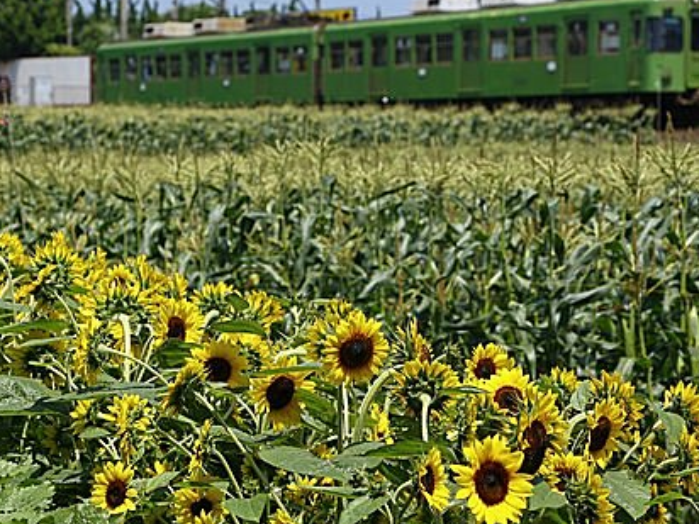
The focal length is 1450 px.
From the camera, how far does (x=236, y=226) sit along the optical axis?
7.35m

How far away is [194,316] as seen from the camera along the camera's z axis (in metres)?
2.47

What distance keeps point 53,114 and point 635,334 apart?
2060 cm

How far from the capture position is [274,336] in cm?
302

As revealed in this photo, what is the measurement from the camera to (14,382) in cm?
239

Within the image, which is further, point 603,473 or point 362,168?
point 362,168

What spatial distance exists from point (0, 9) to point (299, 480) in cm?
7057

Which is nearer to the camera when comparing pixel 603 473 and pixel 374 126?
pixel 603 473

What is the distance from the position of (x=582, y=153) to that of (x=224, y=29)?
967 inches

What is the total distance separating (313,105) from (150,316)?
29560mm

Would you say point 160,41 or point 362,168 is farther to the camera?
point 160,41

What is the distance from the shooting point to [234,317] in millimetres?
2513

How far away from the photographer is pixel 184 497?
7.00ft

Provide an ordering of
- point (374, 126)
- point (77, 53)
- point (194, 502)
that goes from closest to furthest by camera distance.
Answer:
point (194, 502)
point (374, 126)
point (77, 53)

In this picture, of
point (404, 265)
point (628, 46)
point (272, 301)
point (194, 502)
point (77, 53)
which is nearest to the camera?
point (194, 502)

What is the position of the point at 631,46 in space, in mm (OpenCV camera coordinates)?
(5398, -4117, 27547)

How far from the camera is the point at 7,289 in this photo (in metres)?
2.75

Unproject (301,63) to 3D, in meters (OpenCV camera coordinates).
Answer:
(-1.14, -4.68, 34.06)

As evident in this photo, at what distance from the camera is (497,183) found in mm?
6981

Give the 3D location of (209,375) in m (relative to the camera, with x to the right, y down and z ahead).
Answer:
(-0.22, 0.18, 2.25)

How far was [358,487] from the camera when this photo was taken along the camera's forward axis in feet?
6.70

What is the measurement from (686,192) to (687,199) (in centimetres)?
30

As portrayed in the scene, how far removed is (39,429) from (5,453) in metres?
0.08
